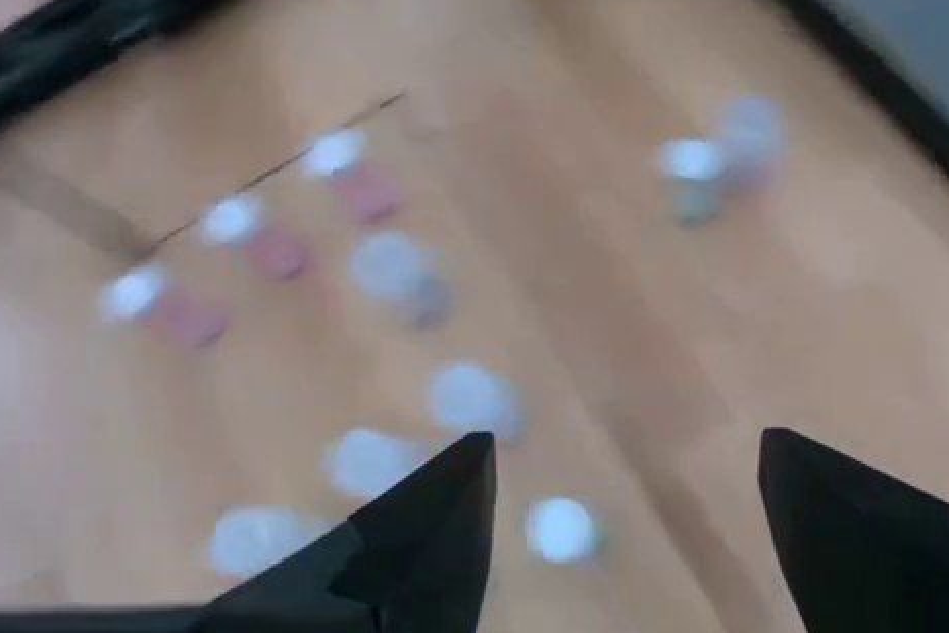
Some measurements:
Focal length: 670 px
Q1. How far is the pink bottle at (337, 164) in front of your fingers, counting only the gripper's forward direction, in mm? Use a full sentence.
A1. Looking down the gripper's axis, the fingertips are behind the pink bottle at (337, 164) by 283 mm.

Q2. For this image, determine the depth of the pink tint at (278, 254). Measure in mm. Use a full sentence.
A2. From where the picture was taken, the pink tint at (278, 254) is about 426 mm away.

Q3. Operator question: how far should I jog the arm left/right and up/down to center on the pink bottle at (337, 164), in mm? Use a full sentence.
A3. The gripper is lined up with the pink bottle at (337, 164) once it moves 139 mm to the left and 23 mm up.

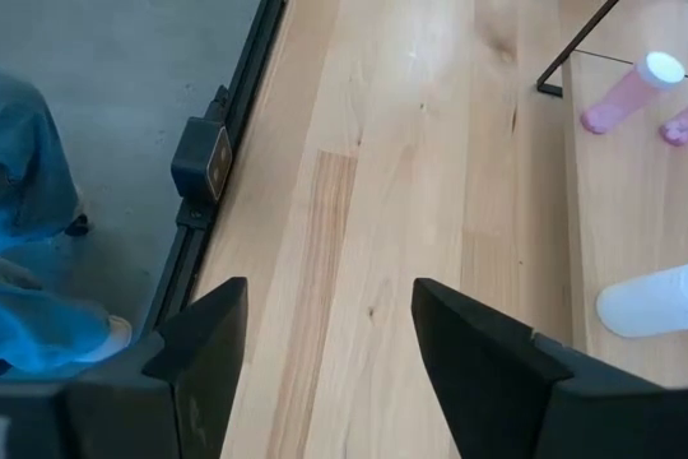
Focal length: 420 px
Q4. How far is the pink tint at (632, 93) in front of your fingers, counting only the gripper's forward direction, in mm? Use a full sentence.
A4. Looking down the gripper's axis, the fingertips are behind the pink tint at (632, 93) by 210 mm.

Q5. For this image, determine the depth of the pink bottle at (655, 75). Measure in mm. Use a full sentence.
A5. From where the picture was taken, the pink bottle at (655, 75) is about 273 mm away.

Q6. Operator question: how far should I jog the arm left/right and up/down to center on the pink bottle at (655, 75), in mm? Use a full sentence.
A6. The gripper is lined up with the pink bottle at (655, 75) once it moves 229 mm to the right and 56 mm up.

